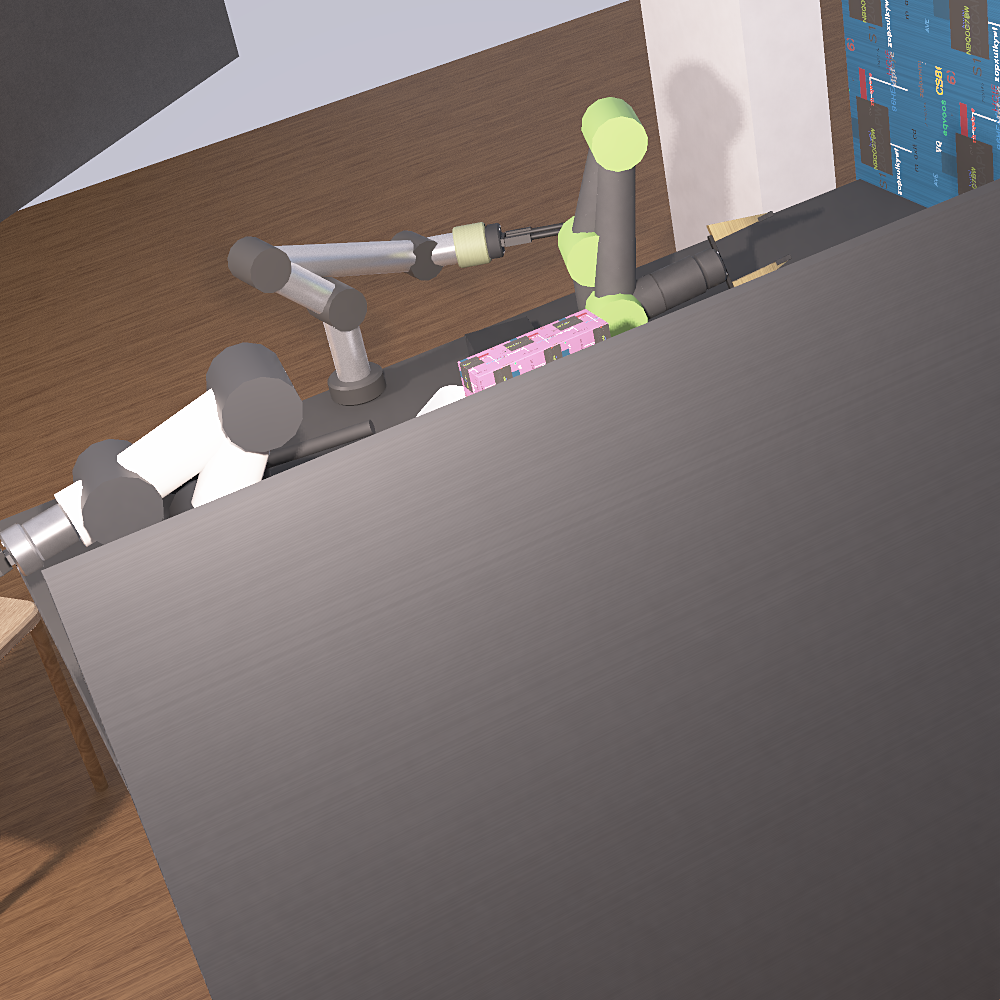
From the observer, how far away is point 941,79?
2.81 metres

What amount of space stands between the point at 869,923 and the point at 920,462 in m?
0.73

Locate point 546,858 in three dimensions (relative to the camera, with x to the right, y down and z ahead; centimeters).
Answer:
(5.7, 44.2, 213.9)

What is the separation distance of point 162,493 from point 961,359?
1.02 m

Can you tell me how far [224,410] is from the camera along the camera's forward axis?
2.15m

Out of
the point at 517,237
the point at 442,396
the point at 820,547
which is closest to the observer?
the point at 820,547

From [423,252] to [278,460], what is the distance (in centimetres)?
59.1

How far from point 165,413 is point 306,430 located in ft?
7.58

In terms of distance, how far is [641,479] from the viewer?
1958mm

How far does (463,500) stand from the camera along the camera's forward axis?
186.0 centimetres

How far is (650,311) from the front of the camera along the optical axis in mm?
2618

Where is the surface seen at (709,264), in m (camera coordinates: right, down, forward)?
(0.317, -0.356, 2.621)

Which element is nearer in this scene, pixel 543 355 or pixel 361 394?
pixel 543 355

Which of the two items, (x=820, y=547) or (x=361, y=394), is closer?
(x=820, y=547)

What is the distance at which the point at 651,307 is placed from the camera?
261.4 cm

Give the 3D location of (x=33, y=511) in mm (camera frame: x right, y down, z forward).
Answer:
(-719, 18, 2673)

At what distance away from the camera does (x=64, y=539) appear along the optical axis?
7.295ft

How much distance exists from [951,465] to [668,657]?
438mm

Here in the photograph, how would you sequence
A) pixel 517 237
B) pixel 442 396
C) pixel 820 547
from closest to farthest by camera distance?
pixel 820 547 → pixel 442 396 → pixel 517 237

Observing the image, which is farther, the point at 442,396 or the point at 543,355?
the point at 442,396

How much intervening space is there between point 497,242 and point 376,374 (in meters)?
0.32

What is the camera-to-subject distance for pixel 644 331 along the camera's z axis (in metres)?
1.88

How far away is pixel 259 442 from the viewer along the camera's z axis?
2.18 meters
